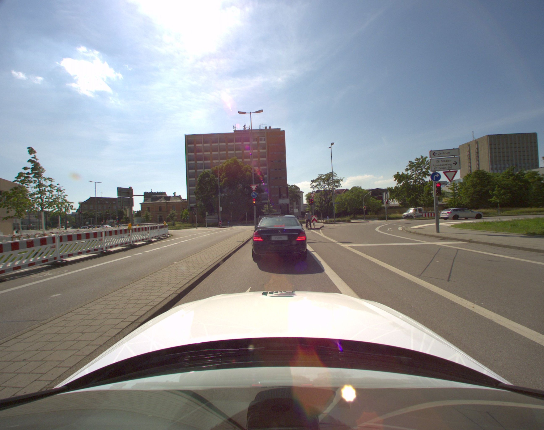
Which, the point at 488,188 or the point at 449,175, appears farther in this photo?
the point at 488,188

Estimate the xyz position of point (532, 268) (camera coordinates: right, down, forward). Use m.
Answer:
(6.60, 1.39, 5.23)

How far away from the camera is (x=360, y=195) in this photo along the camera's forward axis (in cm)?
4826

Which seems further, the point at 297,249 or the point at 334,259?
the point at 334,259

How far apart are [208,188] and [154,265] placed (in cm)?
5467

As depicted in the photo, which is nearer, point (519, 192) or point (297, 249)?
point (297, 249)

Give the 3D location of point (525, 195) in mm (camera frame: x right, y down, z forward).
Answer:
(67621, -4950, 55134)

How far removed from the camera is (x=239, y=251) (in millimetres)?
8505

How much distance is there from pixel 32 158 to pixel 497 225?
28.2m

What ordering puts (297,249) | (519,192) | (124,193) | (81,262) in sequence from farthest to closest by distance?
(519,192) > (124,193) > (81,262) > (297,249)

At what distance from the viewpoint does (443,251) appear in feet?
25.3

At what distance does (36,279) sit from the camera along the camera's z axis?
581 cm

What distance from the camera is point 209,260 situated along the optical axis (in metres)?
6.35

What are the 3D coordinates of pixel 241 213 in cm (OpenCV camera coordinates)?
(-1101, 2, 6477)

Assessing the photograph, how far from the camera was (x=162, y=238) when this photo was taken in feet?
54.1

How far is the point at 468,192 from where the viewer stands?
2127 inches

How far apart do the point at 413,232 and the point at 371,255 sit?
9656mm

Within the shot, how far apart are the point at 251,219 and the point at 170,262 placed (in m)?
64.5

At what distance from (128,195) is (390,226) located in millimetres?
31275

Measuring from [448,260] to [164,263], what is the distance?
9039 mm

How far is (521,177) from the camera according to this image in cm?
5947

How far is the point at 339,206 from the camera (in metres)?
52.1

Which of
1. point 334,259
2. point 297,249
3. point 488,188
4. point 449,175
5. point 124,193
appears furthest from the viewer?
point 488,188
